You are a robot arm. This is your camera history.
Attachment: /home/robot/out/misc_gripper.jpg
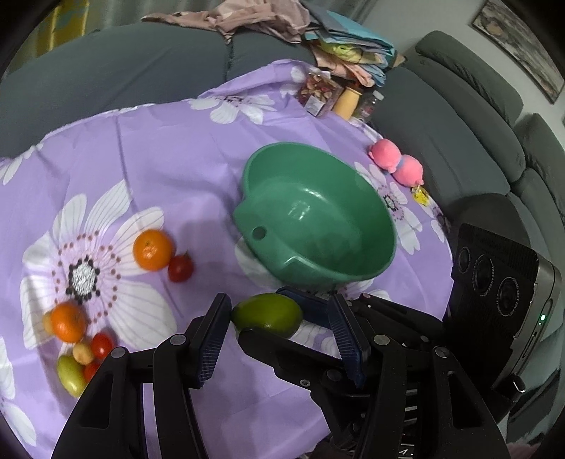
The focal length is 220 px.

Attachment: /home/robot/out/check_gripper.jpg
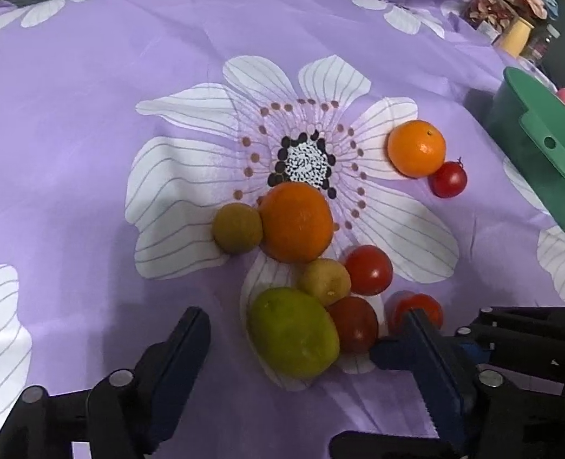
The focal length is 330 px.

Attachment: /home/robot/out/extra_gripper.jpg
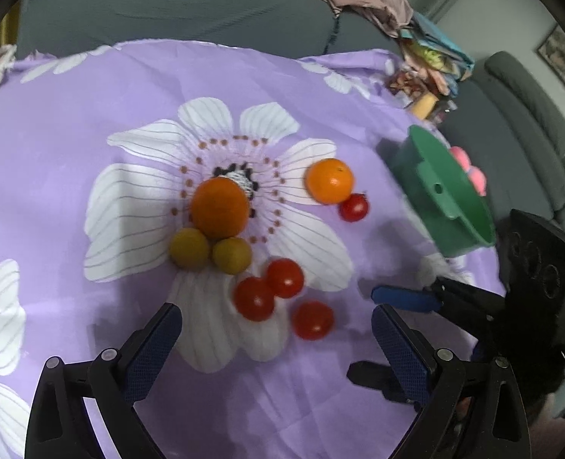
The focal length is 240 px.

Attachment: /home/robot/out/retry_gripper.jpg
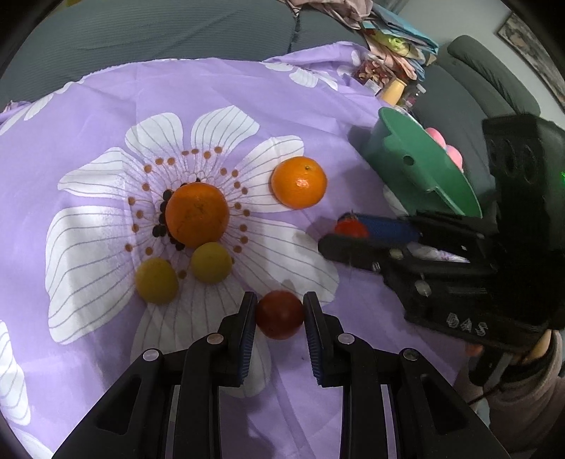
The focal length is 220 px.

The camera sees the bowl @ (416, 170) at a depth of 16.8 centimetres.
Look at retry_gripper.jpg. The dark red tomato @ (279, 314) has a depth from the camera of 10.6 centimetres.
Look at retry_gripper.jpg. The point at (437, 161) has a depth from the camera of 29.2 centimetres.
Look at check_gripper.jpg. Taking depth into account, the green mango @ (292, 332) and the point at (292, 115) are 14.1 centimetres apart.
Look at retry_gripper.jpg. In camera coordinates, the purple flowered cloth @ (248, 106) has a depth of 23.4 centimetres.
